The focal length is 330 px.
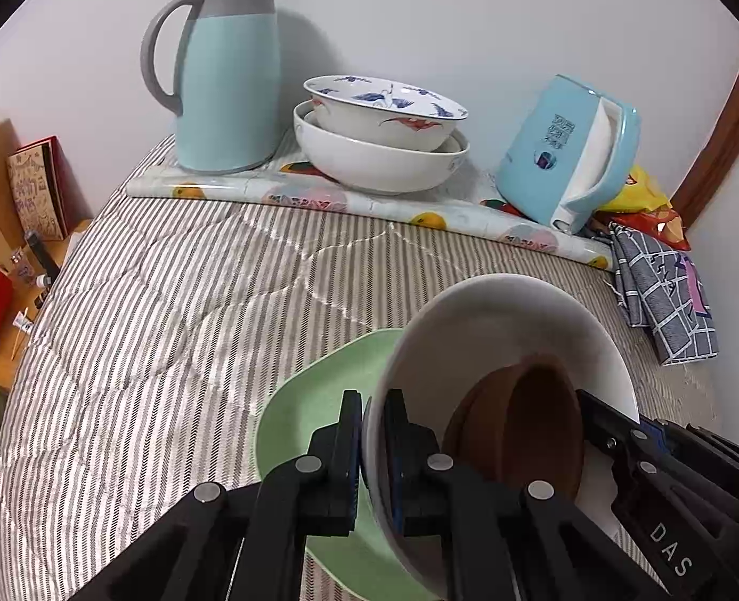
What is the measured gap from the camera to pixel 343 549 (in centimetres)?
13.0

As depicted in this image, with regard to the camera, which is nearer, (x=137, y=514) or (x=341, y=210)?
(x=137, y=514)

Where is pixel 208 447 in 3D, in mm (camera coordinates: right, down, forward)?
(-99, 89, 169)

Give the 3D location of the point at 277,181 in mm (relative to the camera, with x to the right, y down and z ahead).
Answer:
(-90, -118, 299)

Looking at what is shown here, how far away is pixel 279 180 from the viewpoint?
0.998 feet

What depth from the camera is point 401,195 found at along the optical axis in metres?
0.326

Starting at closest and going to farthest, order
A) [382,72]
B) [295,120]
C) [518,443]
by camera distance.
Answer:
1. [518,443]
2. [295,120]
3. [382,72]

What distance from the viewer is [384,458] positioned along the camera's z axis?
0.082 metres

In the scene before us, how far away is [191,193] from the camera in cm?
28.4

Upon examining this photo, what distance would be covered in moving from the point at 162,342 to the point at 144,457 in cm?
8.5

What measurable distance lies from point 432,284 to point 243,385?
177 millimetres

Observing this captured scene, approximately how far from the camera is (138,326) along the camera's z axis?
20.5 centimetres

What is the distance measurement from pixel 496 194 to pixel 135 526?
516 millimetres

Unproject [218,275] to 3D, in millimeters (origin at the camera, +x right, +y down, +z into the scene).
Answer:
(-123, -21, 247)

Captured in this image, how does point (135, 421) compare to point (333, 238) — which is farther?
point (333, 238)

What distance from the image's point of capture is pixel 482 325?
0.128m

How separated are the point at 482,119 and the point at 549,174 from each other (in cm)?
15.0

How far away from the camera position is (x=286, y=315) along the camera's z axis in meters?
0.238

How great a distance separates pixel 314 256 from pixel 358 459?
0.217 m

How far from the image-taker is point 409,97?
1.195 feet

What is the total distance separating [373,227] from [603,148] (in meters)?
0.276

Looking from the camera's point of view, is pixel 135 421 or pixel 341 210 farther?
pixel 341 210

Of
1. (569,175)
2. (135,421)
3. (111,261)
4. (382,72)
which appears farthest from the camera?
(382,72)
